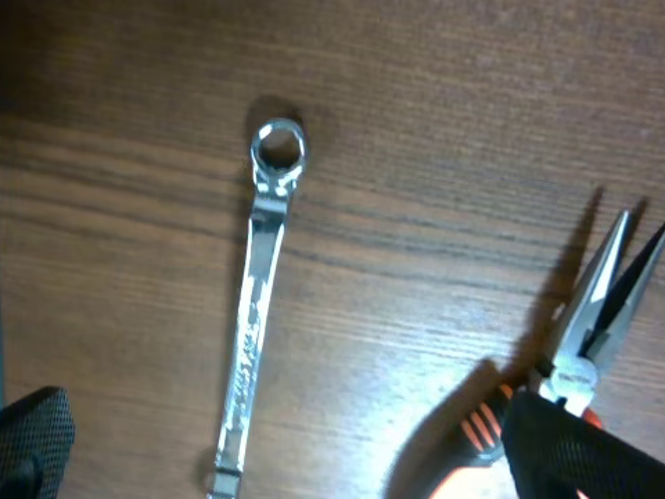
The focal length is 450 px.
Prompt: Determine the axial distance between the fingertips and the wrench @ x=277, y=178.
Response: Roughly 7.2 centimetres

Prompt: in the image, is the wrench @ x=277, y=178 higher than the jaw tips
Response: Yep

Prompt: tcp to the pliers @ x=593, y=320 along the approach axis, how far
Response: Roughly 5.8 centimetres

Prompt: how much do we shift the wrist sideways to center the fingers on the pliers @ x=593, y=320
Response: 10.5 centimetres to the right

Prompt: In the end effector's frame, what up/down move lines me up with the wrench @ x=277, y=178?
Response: 3.1 centimetres up

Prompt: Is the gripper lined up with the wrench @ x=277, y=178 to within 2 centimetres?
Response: Nope

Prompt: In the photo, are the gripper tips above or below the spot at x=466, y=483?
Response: Above

